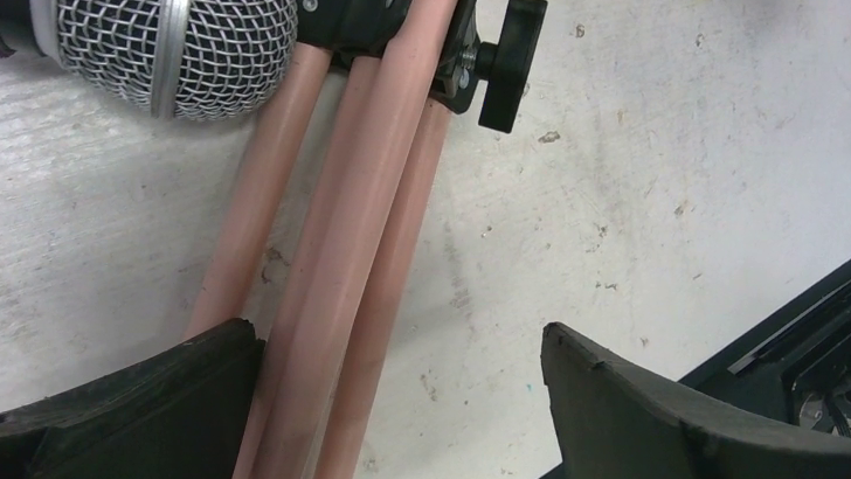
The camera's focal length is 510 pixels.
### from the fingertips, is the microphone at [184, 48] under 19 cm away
yes

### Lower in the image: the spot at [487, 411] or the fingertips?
the spot at [487, 411]

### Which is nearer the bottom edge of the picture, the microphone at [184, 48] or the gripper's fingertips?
the gripper's fingertips

